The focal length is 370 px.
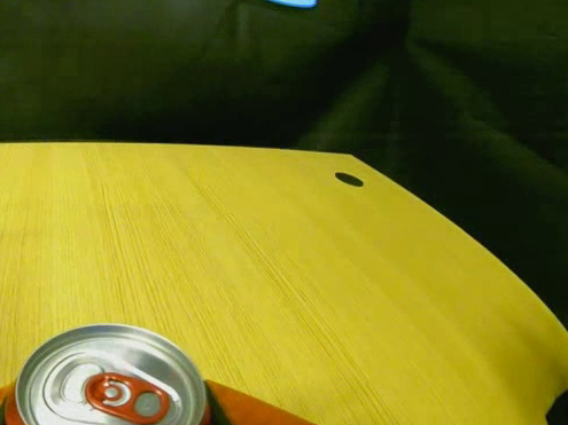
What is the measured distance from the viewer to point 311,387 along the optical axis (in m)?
0.222

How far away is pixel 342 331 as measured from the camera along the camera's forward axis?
28.1 centimetres

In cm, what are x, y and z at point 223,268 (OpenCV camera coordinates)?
(-5.1, 5.4, 30.6)

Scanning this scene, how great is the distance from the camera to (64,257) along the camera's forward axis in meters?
0.250

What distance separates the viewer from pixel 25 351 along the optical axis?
0.161m

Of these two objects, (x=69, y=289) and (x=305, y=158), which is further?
(x=305, y=158)

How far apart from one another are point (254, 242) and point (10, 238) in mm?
230

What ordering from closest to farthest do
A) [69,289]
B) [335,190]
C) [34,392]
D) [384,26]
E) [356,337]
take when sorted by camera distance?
1. [34,392]
2. [69,289]
3. [356,337]
4. [335,190]
5. [384,26]

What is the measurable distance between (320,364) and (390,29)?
858mm

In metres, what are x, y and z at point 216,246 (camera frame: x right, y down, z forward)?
(-0.062, 0.036, 0.332)

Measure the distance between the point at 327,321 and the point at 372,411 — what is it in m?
0.095

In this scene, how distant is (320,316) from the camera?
0.290 m

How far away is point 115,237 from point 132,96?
431mm

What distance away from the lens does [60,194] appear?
33.3 cm

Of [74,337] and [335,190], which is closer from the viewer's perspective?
[74,337]

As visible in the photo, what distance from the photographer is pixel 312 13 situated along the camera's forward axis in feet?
2.279

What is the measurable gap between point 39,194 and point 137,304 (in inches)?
7.95

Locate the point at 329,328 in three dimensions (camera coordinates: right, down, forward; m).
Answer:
(0.044, 0.101, 0.281)

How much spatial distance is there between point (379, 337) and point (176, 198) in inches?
10.72

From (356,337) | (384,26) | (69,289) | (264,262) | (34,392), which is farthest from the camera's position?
(384,26)

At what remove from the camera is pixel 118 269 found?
26.0cm

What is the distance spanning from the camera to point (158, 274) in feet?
0.892

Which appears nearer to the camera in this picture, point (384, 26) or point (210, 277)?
point (210, 277)
